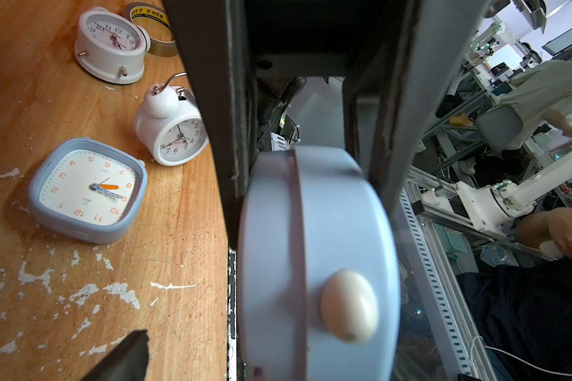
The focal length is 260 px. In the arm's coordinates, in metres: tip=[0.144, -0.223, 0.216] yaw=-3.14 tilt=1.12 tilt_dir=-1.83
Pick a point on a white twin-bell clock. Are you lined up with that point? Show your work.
White twin-bell clock: pixel (175, 135)
Going straight down, the gripper lands at: (150, 364)
Gap right in the picture ~ -0.028 m, ignoring height (the point only appears right of the landing spot because of the viewpoint)
Gap up in the picture ~ 0.220 m
Picture right, in the arm's axes = (cos(yaw), sin(yaw)) = (cos(-3.14), sin(-3.14)) = (-1.000, -0.002)
Picture up, in the arm's axes = (-sin(yaw), cos(yaw)) = (0.002, -1.000)
Move = gap right * picture right + gap up * picture up = -0.028 * (-1.000, -0.002) + 0.220 * (0.002, -1.000) = (0.028, -0.220) m
Goal = tip + move = (0.144, -0.223) + (0.028, -0.220) = (0.172, -0.443) m
Length of the move = sqrt(0.028**2 + (-0.220)**2) = 0.222 m
Lined up (within 0.02 m)? 0.222 >= 0.02, so no
